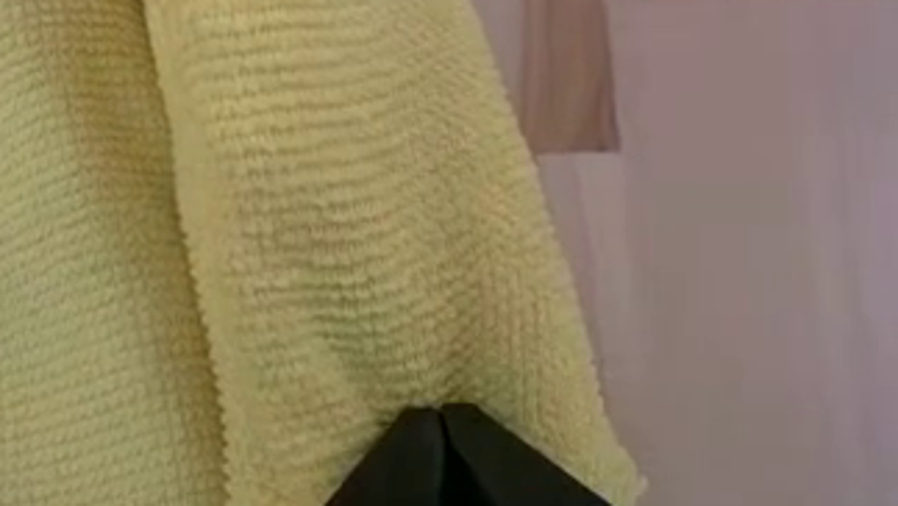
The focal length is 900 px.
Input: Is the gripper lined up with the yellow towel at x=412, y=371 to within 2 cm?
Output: Yep
